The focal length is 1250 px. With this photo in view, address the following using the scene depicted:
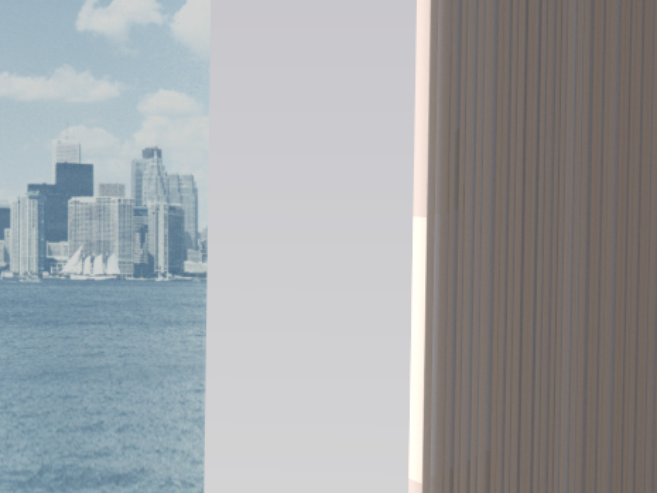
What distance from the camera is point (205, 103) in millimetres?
32851

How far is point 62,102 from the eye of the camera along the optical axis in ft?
104

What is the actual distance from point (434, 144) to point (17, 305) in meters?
29.9

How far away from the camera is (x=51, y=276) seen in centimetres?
3137

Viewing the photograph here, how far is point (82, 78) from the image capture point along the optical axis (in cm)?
3176

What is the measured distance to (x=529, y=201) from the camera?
256 centimetres

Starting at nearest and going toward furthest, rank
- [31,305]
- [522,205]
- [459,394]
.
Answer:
1. [459,394]
2. [522,205]
3. [31,305]

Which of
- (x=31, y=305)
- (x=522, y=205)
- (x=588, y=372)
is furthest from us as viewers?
(x=31, y=305)

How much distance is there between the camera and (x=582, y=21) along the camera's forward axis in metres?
2.74

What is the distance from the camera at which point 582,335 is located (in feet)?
8.93

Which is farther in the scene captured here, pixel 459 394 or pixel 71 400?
pixel 71 400

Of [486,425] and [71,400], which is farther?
[71,400]

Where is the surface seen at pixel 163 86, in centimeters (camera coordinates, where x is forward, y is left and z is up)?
(3249, 429, 414)

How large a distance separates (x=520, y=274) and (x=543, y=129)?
306 mm

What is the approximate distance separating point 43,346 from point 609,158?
97.2 ft

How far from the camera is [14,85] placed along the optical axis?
3117 cm

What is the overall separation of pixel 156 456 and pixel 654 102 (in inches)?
1190

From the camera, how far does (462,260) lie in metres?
2.39

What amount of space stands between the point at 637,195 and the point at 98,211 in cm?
2966

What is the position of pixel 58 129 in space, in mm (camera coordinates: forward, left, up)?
(31534, 6847, 2980)

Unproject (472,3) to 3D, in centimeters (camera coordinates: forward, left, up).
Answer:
(241, -27, 46)

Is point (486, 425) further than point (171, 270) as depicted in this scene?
No

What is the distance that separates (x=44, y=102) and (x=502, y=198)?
98.8 ft
